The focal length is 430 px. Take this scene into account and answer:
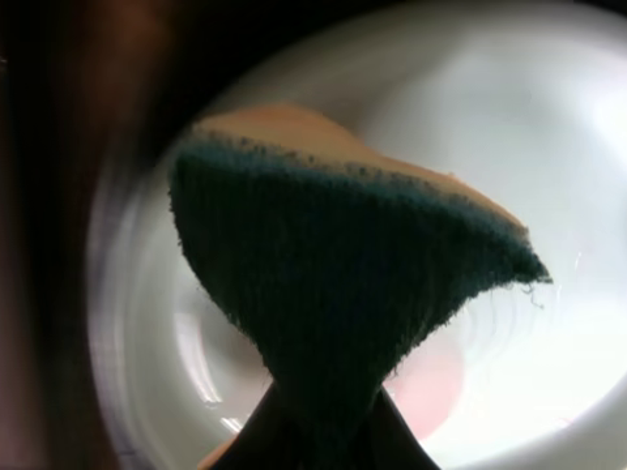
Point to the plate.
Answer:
[584,196]

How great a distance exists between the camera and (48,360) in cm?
13.9

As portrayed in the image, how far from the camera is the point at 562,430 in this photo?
164 millimetres

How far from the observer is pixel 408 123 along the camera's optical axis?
9.6cm

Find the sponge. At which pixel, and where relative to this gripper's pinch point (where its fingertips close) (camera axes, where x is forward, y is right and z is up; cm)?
(349, 276), offset (-3.6, 0.3, 2.8)

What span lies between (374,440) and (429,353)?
87 millimetres

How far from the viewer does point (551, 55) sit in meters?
0.094

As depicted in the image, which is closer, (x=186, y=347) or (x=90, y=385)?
(x=186, y=347)

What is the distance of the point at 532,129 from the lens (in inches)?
3.93

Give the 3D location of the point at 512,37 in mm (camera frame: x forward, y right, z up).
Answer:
(91, 44, 43)

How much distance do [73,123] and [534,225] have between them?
13.6 cm

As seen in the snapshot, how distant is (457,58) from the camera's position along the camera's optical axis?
91 mm

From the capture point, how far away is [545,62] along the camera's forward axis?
95mm

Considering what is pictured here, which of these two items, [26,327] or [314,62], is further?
[26,327]

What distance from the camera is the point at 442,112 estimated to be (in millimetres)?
96

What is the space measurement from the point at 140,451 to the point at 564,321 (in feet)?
0.516

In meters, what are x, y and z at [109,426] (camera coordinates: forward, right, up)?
(0.148, -0.071, -0.066)

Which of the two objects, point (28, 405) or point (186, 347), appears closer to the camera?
point (186, 347)

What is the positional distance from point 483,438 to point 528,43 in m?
0.143
